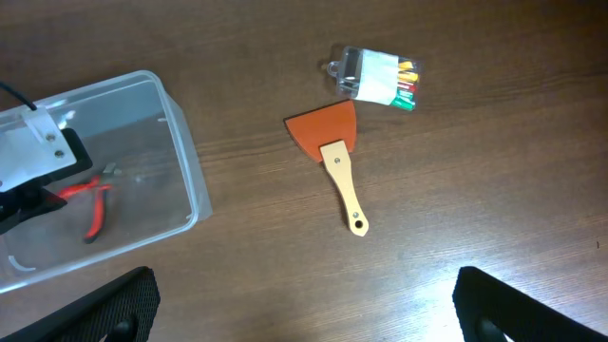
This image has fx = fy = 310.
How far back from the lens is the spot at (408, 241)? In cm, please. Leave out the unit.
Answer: 41.8
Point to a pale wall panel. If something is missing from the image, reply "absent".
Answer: absent
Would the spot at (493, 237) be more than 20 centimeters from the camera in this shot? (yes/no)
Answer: Yes.
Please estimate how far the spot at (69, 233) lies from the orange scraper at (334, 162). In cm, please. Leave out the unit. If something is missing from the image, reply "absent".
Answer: 37.5
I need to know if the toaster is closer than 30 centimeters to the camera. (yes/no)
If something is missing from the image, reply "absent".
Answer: absent
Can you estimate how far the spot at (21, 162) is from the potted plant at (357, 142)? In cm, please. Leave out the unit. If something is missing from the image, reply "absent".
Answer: absent
